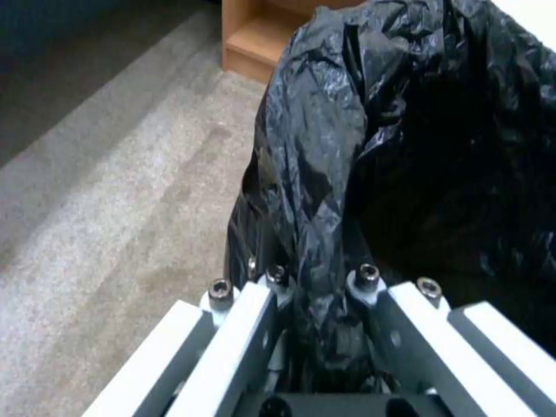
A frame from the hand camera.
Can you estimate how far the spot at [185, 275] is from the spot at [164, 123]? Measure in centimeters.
32.7 centimeters
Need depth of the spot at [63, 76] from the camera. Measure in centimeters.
Estimated at 71.7 centimeters.
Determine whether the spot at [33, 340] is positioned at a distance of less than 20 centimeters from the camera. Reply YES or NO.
NO.
